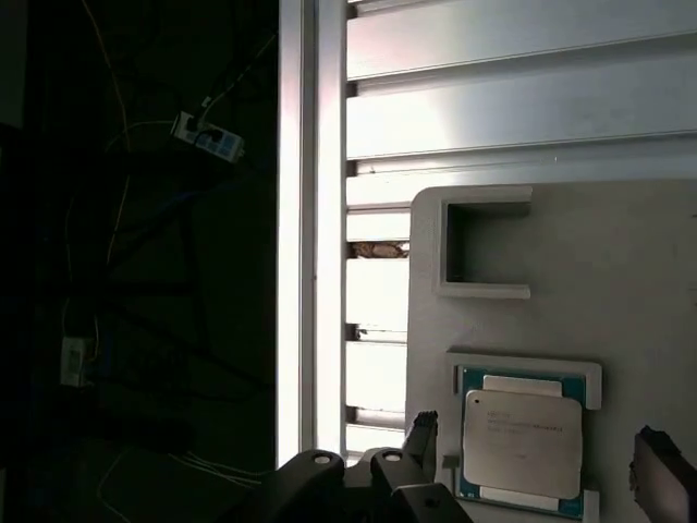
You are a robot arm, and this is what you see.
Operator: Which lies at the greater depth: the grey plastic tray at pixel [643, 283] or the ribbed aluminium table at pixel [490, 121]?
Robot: The ribbed aluminium table.
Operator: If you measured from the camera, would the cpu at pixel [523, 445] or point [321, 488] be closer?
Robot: Point [321, 488].
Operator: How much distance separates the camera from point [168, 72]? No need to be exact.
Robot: 126cm.
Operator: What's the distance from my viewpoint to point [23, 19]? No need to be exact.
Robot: 130cm.
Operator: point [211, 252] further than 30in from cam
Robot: Yes.
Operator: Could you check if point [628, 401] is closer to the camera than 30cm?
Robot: Yes.
